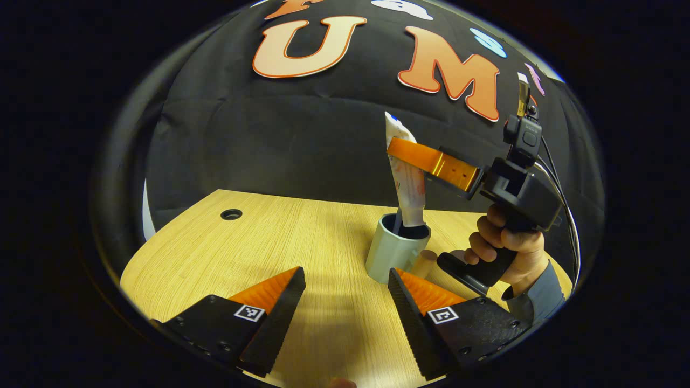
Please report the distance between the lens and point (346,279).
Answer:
25 cm
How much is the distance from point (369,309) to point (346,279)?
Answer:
7 cm
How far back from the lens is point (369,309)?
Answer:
19 cm
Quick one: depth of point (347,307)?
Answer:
19 cm
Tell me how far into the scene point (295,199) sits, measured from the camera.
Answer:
51 cm
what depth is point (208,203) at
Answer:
40 cm
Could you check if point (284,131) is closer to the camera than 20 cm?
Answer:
no
